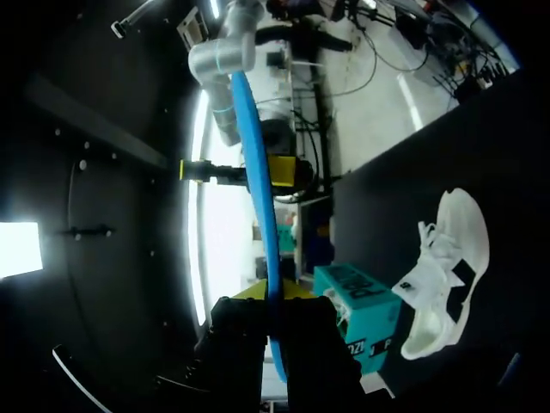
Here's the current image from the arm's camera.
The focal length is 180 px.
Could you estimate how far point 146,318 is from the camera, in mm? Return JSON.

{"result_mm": 2121}

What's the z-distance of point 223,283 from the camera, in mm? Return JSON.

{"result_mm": 3254}

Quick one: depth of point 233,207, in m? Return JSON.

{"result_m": 3.209}

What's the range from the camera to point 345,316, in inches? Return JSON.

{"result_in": 19.7}

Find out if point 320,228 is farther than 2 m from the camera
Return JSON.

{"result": true}

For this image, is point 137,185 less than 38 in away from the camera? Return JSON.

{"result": false}

